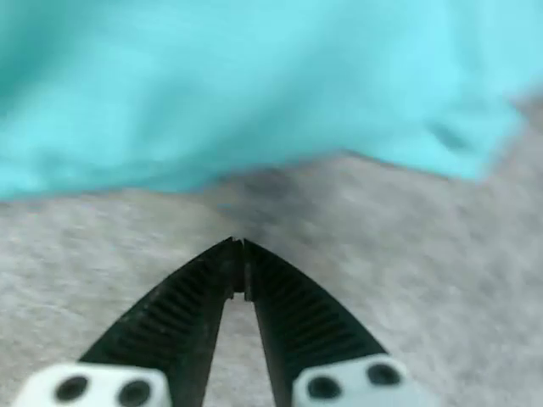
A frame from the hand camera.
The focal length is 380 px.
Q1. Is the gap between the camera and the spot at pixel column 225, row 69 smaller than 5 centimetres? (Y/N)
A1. N

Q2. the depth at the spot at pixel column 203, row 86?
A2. 10 centimetres

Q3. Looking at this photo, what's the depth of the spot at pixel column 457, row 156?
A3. 10 centimetres

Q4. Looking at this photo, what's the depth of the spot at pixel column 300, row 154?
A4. 11 centimetres

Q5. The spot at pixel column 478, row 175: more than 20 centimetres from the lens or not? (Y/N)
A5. N

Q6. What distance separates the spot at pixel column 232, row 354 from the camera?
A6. 16 centimetres

